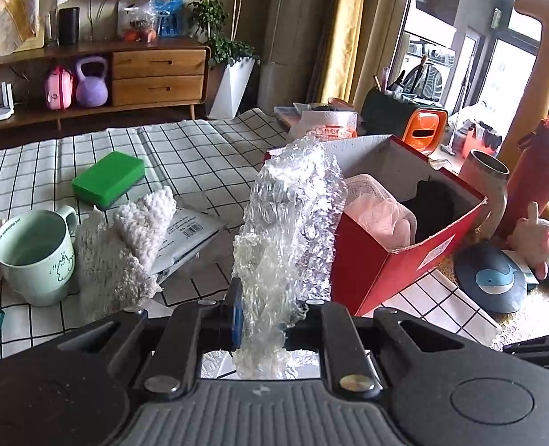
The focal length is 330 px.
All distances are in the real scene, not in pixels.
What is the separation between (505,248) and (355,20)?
1458 mm

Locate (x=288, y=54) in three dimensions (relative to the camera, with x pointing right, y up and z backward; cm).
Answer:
(8.3, 92.4, -166.5)

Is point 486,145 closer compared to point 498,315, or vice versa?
point 498,315

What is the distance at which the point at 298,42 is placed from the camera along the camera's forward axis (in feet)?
5.30

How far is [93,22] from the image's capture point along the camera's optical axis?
1.36 metres

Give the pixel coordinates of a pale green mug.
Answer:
[34, 257]

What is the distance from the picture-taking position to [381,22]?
1480 millimetres

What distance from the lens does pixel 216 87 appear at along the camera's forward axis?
5.476 feet

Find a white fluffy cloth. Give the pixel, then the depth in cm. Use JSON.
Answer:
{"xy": [121, 248], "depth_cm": 28.5}

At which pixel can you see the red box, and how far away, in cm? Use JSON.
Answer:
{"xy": [387, 266], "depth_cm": 29.0}

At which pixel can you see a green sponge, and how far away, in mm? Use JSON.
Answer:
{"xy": [108, 179], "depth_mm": 414}

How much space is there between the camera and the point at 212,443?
4.5 centimetres

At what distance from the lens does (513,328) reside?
360 millimetres

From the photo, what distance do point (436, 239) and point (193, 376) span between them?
0.32 meters

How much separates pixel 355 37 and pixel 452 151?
4.636 ft

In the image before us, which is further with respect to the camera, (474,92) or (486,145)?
(474,92)

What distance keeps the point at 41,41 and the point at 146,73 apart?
0.63 metres

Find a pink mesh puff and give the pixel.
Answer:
[378,209]

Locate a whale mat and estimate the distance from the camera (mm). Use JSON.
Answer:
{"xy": [489, 284], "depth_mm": 406}

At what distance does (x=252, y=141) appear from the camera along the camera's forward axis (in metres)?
0.64

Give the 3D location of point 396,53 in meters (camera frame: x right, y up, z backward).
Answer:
(0.671, 0.904, -1.541)

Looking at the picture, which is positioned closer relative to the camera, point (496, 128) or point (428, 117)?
point (428, 117)

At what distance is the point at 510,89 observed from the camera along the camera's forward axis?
213.9cm
